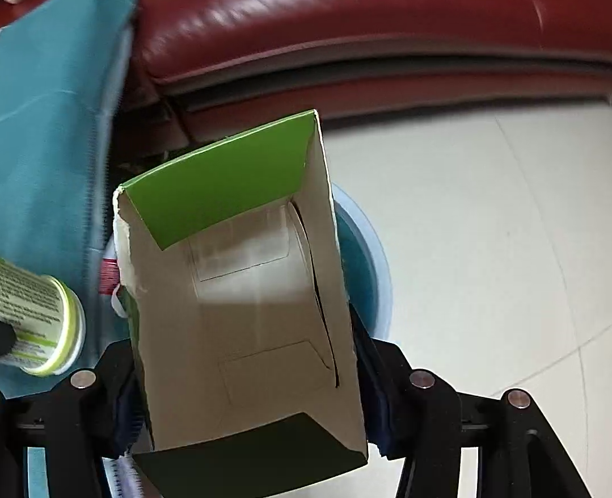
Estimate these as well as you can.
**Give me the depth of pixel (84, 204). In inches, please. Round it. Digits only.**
10

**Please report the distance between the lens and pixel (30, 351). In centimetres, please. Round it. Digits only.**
11

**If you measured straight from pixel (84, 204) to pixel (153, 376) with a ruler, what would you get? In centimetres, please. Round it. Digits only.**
23

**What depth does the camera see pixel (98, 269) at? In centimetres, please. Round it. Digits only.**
25

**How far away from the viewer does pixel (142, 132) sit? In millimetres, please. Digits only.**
570

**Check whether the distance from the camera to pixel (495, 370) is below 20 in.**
No

